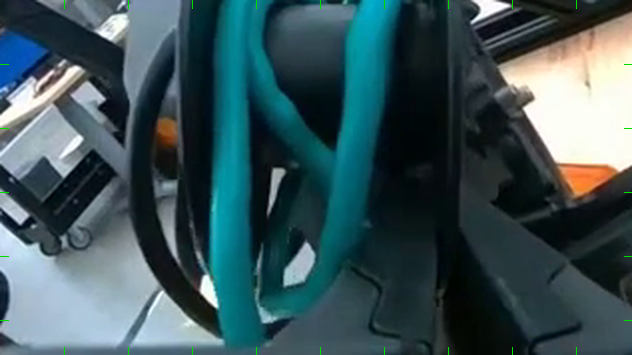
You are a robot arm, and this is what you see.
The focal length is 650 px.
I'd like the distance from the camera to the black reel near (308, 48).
I'd say 0.11 meters.
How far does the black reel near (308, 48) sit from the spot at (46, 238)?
~3.63 meters
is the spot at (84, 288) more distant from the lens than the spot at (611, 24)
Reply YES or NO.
YES
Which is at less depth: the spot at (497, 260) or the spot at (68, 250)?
The spot at (497, 260) is in front.
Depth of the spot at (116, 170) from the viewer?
It's 3.46 meters away.
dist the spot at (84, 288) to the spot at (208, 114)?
Around 3.20 meters.
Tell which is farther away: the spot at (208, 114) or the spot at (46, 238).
The spot at (46, 238) is deeper.
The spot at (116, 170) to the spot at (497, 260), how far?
Close to 3.55 meters.
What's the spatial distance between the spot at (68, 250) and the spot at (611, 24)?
Somewhere around 3.49 meters.
